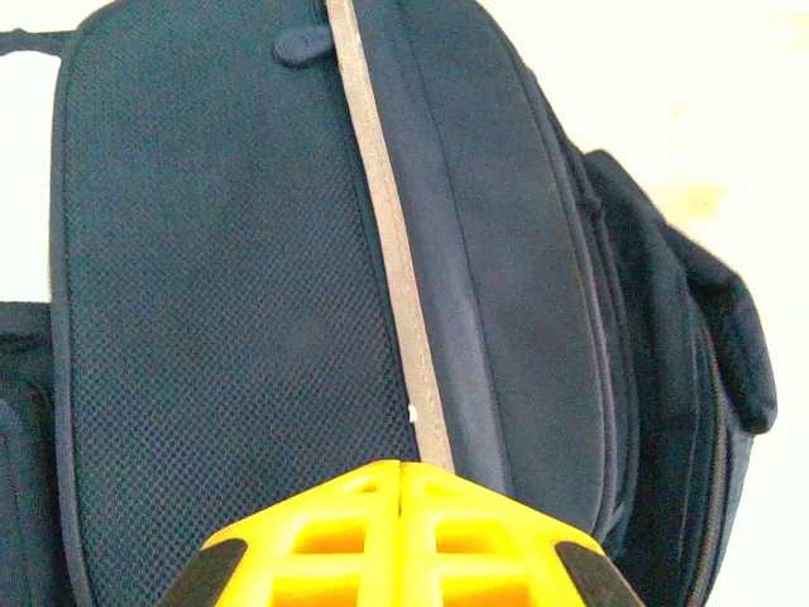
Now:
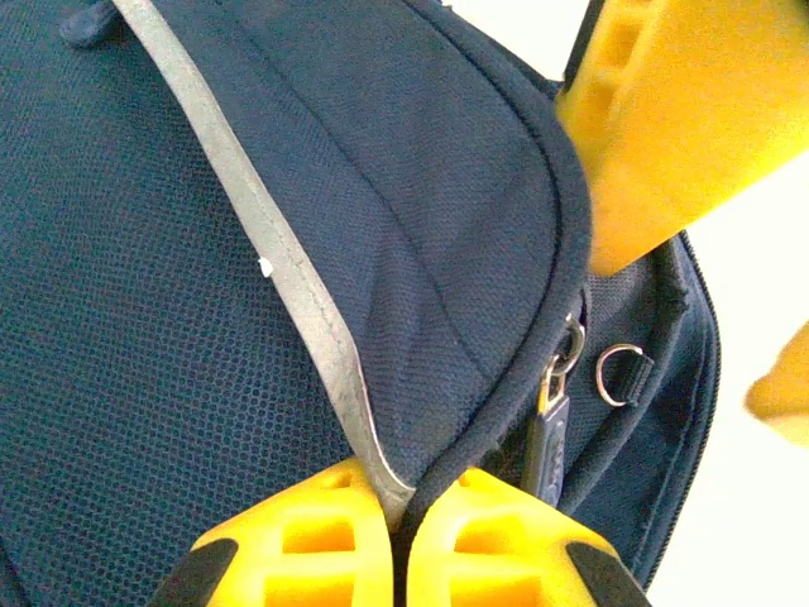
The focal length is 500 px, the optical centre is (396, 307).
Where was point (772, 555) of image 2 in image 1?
out of view
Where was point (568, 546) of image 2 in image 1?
on the gripper
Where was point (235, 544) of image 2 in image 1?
on the gripper
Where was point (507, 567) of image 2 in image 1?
on the gripper
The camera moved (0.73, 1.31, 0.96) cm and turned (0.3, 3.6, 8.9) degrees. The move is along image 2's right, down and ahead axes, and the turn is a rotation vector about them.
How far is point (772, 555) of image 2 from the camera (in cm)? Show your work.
Same point in image 1: out of view, so can't triangulate
Depth ~ 19.3 cm
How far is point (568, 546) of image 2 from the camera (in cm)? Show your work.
Same point in image 1: it moves with the camera, so can't triangulate
Depth ~ 6.2 cm
